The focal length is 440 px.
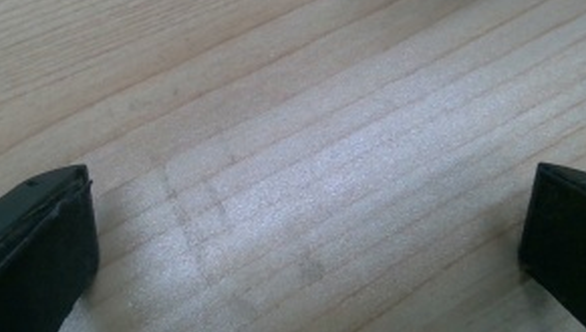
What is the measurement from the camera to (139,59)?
0.360 feet

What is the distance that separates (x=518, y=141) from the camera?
10.9cm

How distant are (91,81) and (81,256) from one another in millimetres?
50

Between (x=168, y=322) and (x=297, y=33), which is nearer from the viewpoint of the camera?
(x=168, y=322)

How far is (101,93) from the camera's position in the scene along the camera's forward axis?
0.107 meters

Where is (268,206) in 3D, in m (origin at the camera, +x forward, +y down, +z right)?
(0.102, 0.009, -0.006)

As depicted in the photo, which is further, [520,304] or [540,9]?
[540,9]

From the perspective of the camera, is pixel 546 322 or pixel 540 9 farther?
pixel 540 9

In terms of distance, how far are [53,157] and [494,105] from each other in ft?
0.359

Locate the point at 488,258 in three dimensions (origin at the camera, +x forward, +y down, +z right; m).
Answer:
(0.101, 0.021, 0.043)

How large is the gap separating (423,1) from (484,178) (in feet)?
0.165

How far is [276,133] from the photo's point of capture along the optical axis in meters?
0.106

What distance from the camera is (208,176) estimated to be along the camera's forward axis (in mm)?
102

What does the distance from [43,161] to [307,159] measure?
0.064 meters

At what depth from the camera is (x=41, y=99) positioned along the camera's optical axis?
0.105 m

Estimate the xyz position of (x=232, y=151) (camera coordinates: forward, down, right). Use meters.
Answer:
(0.104, -0.003, -0.015)

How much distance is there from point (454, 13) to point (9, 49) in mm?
119

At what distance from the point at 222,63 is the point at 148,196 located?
3.9cm

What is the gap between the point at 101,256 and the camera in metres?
0.096

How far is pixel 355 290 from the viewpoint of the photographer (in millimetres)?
97

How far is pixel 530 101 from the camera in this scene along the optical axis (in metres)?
0.113
